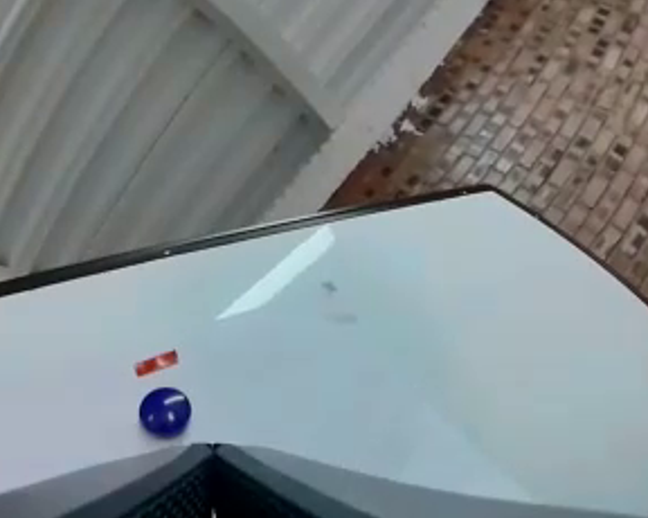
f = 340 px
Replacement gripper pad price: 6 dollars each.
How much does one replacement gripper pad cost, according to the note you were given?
6 dollars
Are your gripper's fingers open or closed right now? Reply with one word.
Closed
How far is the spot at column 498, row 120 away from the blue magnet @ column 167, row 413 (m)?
1.436 m.
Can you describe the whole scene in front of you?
A glossy white surface with a dark edge fills the lower part of my view, with a round, shiny blue object and a small red strip on it. Beyond the edge there is pale ridged panelling on one side and reddish-brown brickwork on the other. The tips of my gripper show at the bottom.
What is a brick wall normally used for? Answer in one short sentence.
It is normally used to enclose or divide a space and support a building.
